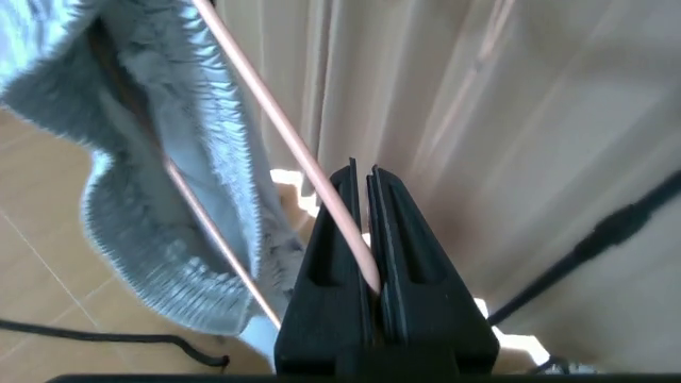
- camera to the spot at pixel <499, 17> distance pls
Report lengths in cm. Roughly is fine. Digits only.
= 52
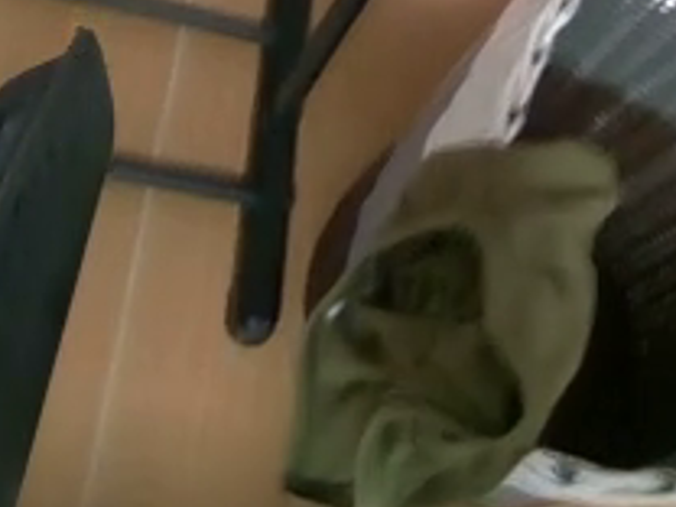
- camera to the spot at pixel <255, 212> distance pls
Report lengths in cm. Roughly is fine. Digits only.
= 85
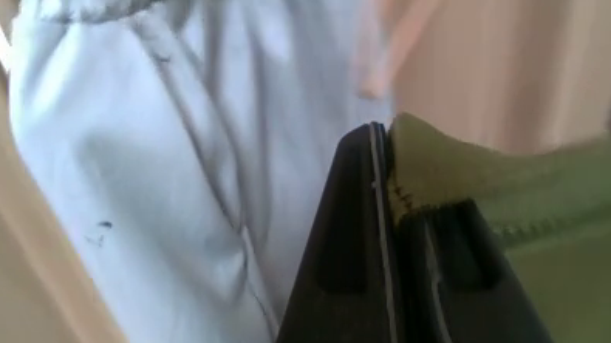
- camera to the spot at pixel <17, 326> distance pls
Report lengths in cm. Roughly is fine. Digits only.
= 78
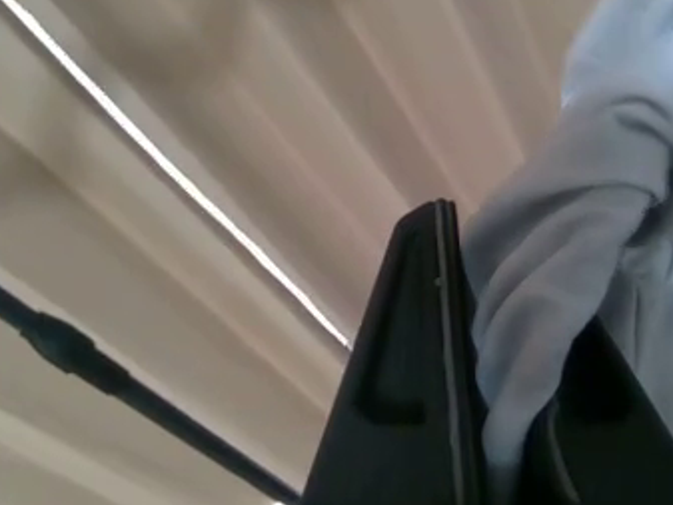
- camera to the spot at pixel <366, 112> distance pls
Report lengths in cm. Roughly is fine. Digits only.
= 75
